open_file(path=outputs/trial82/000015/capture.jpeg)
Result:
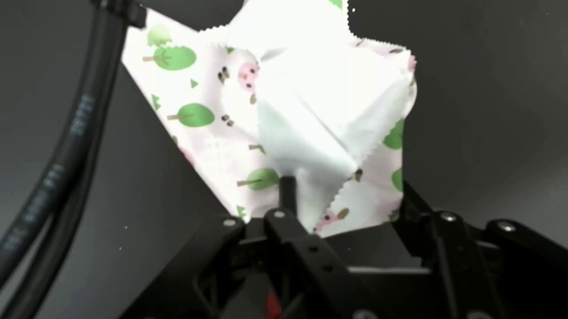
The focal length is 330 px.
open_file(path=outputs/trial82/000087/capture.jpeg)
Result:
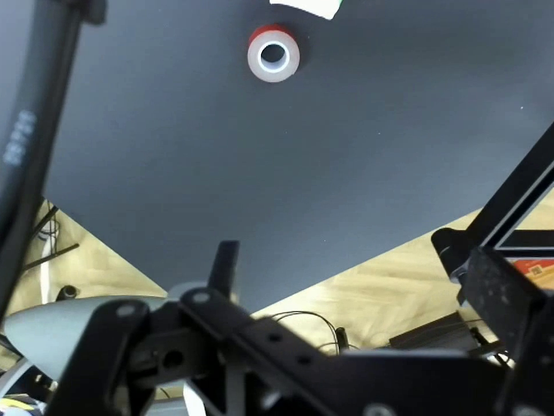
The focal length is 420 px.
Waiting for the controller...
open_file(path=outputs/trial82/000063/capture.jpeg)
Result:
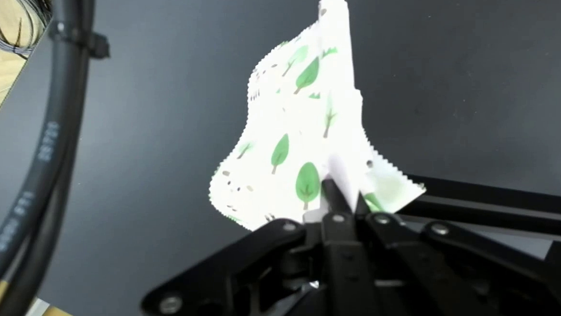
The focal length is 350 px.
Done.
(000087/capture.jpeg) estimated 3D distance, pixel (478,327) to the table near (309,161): 73in.
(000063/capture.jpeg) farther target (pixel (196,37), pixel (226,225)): Pixel (226,225).
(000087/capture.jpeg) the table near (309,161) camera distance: 21in.
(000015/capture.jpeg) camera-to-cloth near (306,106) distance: 5in.
